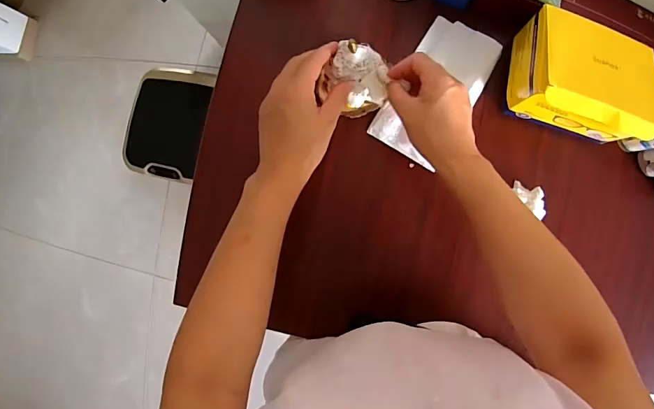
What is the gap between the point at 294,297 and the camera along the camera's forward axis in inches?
19.31

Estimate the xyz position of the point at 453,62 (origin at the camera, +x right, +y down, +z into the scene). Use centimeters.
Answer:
(14.7, -17.0, 47.5)

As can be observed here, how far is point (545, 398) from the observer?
0.231 metres

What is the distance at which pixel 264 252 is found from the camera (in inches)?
14.17

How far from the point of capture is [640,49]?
353mm

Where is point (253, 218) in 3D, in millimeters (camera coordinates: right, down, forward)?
(-61, 11, 355)

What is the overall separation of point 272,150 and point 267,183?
0.032 m

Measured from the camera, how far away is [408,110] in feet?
1.243

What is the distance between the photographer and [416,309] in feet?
1.587

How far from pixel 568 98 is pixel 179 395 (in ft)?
1.388

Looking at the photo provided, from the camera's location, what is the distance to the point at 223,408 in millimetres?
293

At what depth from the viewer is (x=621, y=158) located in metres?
0.466

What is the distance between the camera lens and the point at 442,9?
1.580 ft

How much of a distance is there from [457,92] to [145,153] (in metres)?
0.717

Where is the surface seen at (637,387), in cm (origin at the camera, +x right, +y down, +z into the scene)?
(21.1, 11.9, 21.5)

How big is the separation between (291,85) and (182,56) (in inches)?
41.60

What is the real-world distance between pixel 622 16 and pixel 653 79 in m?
0.121
